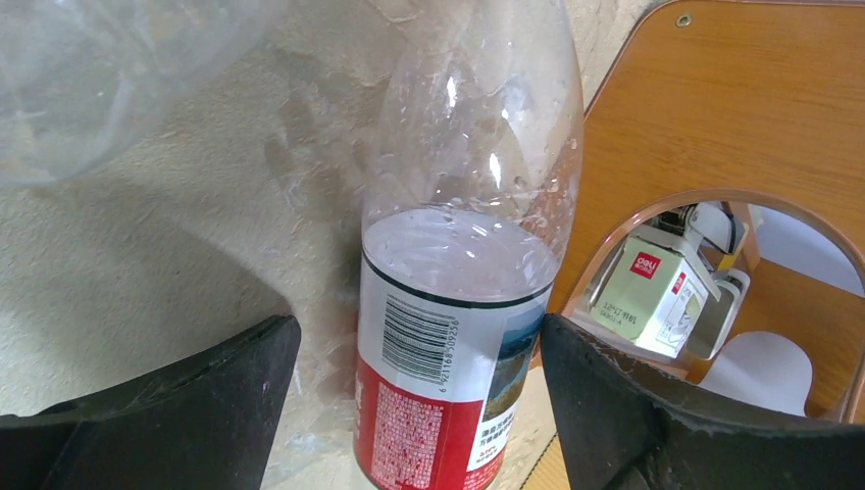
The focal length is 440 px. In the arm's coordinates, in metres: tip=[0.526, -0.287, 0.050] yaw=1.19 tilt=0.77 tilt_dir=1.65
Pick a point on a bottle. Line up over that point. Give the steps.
Bottle: pixel (458, 133)
Spot straight below the gripper: (417, 320)
Gap right in the image ≈ 0.035 m
Gap up in the image ≈ 0.053 m
Image right, in the arm's axes = (cos(yaw), sin(yaw)) = (cos(1.19), sin(1.19)) = (0.372, 0.928)
Image up, in the arm's axes = (-sin(yaw), cos(yaw)) = (-0.928, 0.372)
Move = gap right * image right + gap up * image up = 0.035 * (0.372, 0.928) + 0.053 * (-0.928, 0.372) = (-0.036, 0.052) m
Target = tip + move = (0.526, -0.287) + (-0.036, 0.052) = (0.490, -0.235) m
Distance to move = sqrt((-0.036)^2 + 0.052^2) = 0.063 m
Lined up before moving (within 0.02 m)? 0.063 >= 0.02, so no
